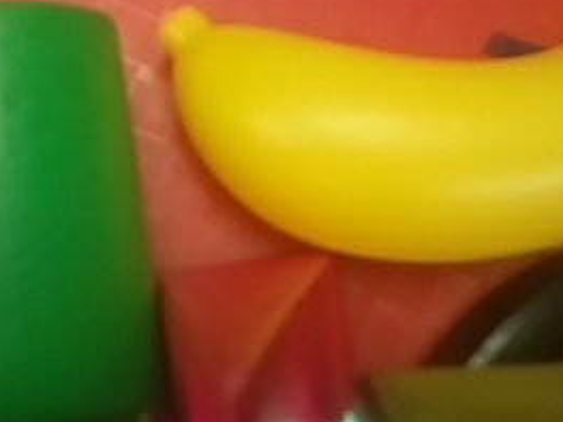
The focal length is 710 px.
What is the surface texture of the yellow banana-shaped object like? Smooth and slightly shiny
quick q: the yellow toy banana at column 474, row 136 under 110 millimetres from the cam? Yep.
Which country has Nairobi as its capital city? Kenya
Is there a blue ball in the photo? No, there isn't
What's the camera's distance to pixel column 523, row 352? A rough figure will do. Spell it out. Ninety-three millimetres.
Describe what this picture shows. A blurry close-up shows a yellow toy banana beside a green rounded object, with a reddish angular object and some dark and olive items on a reddish surface.
